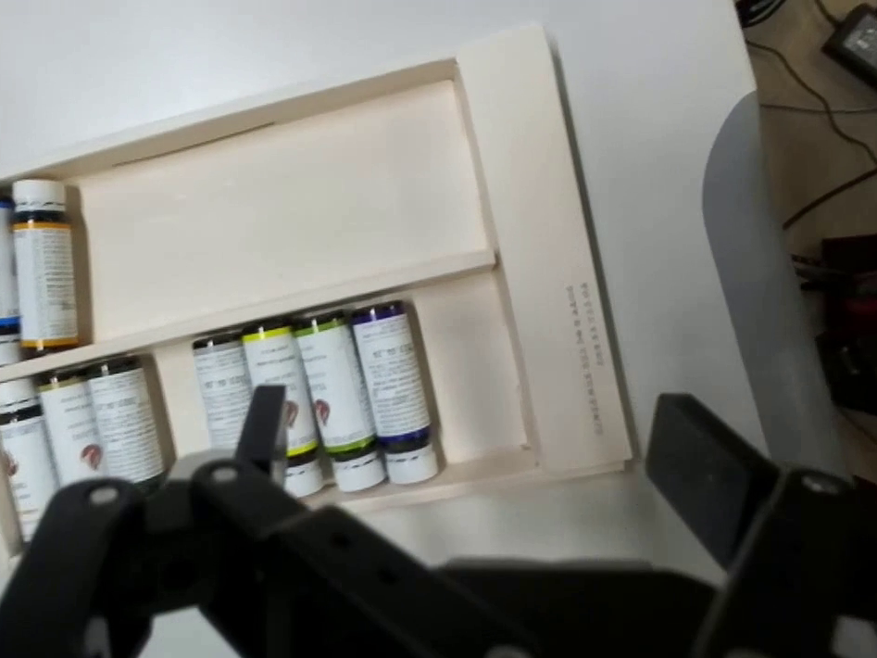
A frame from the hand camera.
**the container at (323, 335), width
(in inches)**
1 in

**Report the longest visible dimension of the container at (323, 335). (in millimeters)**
About 80 mm, I think.

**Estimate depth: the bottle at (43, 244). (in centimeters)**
It's roughly 31 cm from the lens.

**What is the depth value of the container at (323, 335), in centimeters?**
Roughly 30 cm from the viewpoint.

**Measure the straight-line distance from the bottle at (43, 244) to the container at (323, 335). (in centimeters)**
Straight line: 14 cm.

